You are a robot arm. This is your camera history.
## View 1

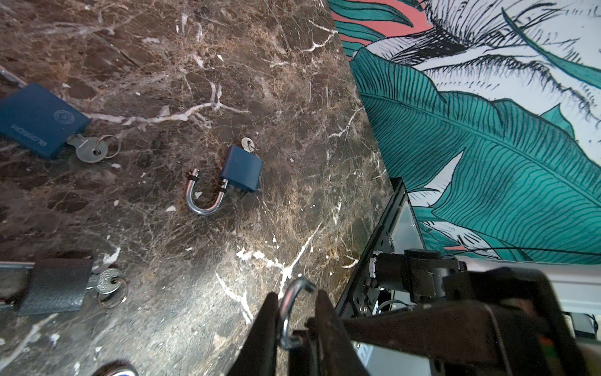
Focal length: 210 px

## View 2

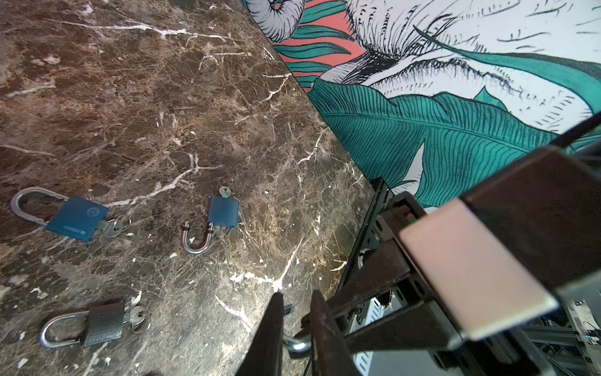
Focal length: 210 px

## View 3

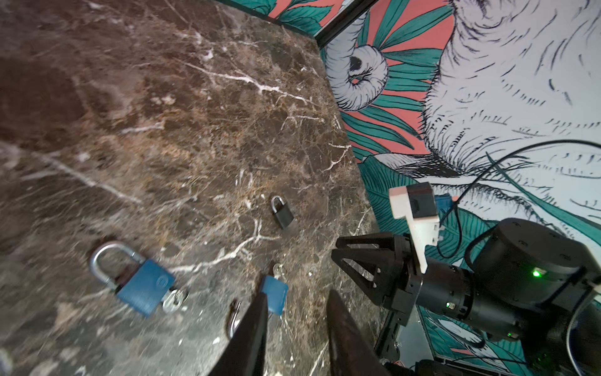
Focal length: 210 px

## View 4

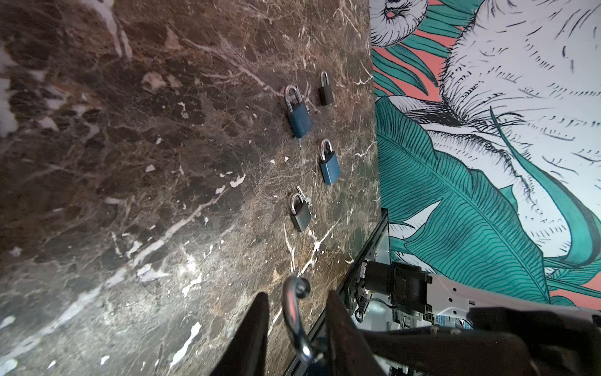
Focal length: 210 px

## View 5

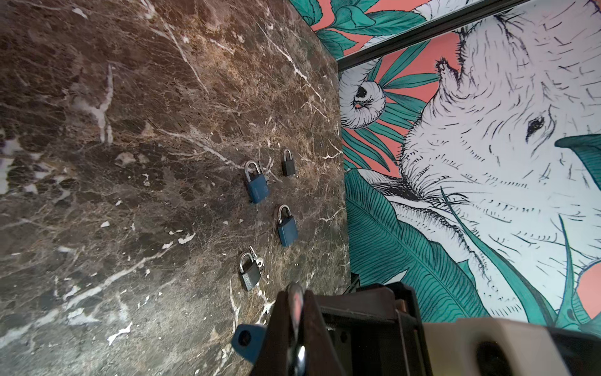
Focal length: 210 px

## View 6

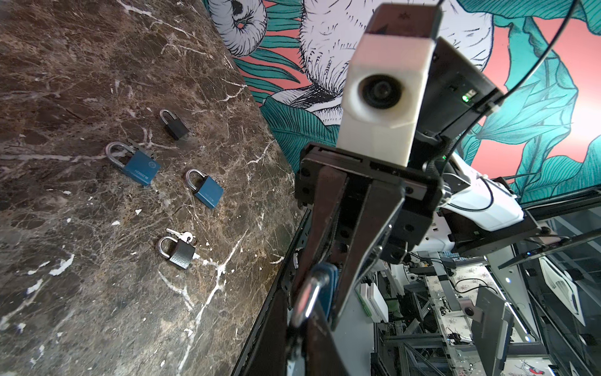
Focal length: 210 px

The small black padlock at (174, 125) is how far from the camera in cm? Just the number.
36.6
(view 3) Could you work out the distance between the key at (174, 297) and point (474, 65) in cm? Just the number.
67.2
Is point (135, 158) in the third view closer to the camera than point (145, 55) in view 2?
Yes
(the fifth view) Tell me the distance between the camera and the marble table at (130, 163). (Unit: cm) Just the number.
20.9
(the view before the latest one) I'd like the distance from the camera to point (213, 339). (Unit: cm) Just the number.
27.0
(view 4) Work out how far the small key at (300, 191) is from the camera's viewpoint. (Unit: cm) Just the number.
30.5
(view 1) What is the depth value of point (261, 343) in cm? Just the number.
6.5
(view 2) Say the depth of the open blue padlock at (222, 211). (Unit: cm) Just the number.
32.0
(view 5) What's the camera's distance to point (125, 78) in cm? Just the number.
21.1
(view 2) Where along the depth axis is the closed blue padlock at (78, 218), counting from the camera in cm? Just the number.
22.3
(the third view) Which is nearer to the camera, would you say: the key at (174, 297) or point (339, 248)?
key at (174, 297)
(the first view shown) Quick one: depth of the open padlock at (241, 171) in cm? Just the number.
24.3
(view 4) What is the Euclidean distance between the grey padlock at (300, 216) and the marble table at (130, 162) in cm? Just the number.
19.9
